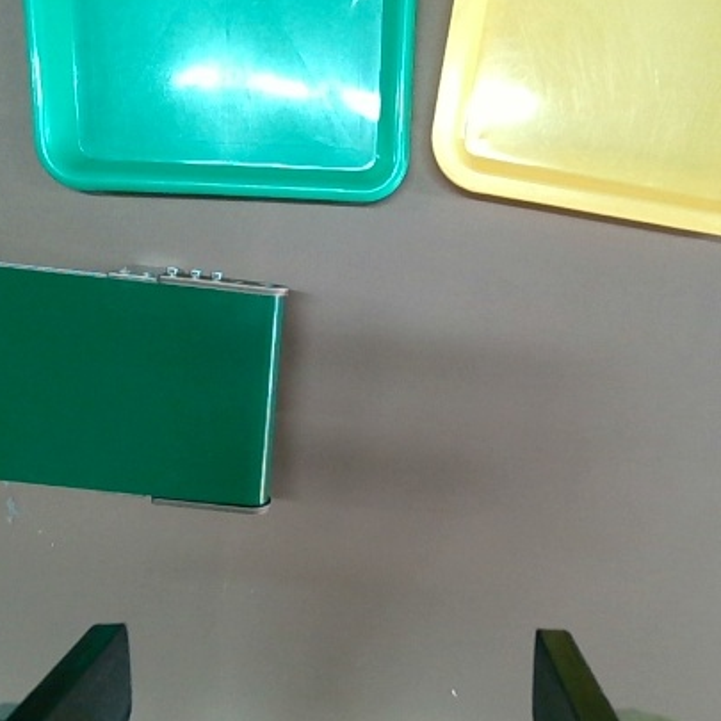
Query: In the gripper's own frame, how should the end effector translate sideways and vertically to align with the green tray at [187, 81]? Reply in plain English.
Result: Move 122 mm to the left and 240 mm up.
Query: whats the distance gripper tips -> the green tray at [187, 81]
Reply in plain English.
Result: Estimated at 435 mm.
